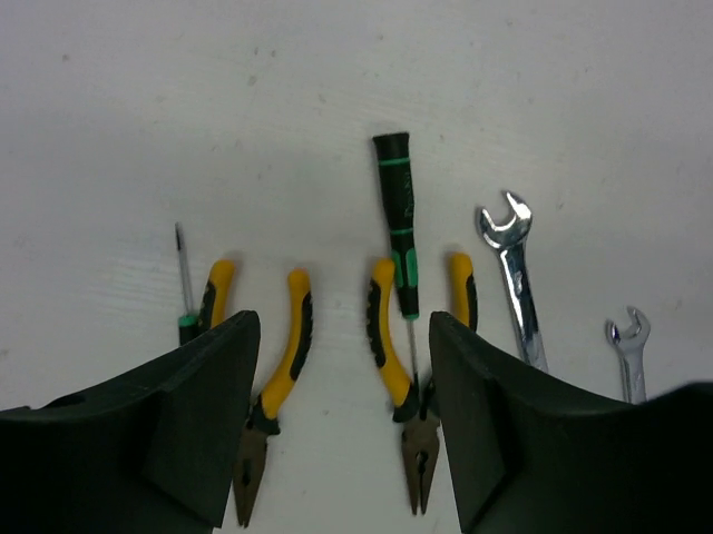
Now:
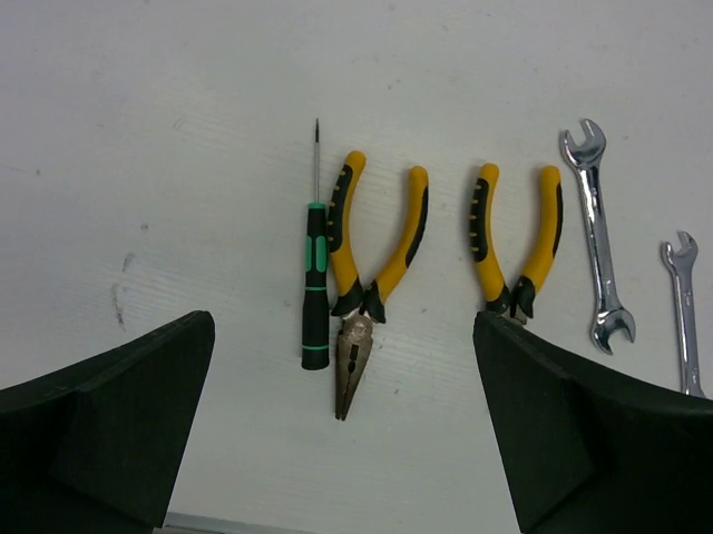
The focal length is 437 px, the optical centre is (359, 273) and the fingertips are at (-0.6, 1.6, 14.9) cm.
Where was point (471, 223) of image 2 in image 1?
[367, 327]
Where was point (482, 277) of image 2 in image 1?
[387, 380]
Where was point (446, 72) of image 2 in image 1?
[328, 150]
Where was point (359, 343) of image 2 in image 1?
[250, 457]
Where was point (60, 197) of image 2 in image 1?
out of view
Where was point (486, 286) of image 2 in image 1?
[391, 390]
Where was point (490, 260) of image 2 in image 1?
[392, 365]
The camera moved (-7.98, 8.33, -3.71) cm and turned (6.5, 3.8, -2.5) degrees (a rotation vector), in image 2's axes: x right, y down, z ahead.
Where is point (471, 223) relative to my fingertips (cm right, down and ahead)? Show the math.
Same point in image 1: (367, 327)
Lens distortion: small
Corrected for the turn = (367, 327) rotated by (-6.5, -3.8, 2.5) degrees = (334, 378)
Shift in y = 378 − 223 = 155 px
Pixels from centre = 378 − 273 = 105 px
Depth = (focal length × move down − pixels from centre × move ahead) / shift = (437 × 8.33 − 105 × (-3.71)) / 155 = (3640.21 − (-389.55)) / 155 = 4029.76 / 155 = 26.0 cm
Right of the camera = (x − centre x) × depth / focal length = (471 − 359) × 26.0 / 437 = 6.7 cm
Down from the camera = (y − centre y) × depth / focal length = (223 − 273) × 26.0 / 437 = -3.0 cm
Offset = (right, down, depth) − fingertips = (6.7, -3.0, 26.0) − (-0.6, 1.6, 14.9) = (7.3, -4.6, 11.1) cm
Is that point where the fingertips would close? no
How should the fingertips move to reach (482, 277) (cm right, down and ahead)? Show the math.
Same point in image 1: (387, 380)
Lens distortion: small
Corrected for the turn = (387, 380) rotated by (-6.5, -3.8, 2.5) degrees = (352, 435)
Shift in y = 435 − 277 = 158 px
Pixels from centre = 435 − 273 = 162 px
Depth = (focal length × move down − pixels from centre × move ahead) / shift = (437 × 8.33 − 162 × (-3.71)) / 158 = (3640.21 − (-601.02)) / 158 = 4241.23 / 158 = 26.8 cm
Right of the camera = (x − centre x) × depth / focal length = (482 − 359) × 26.8 / 437 = 7.5 cm
Down from the camera = (y − centre y) × depth / focal length = (277 − 273) × 26.8 / 437 = 0.2 cm
Offset = (right, down, depth) − fingertips = (7.5, 0.2, 26.8) − (-0.6, 1.6, 14.9) = (8.1, -1.4, 11.9) cm
Is that point where the fingertips would close? no
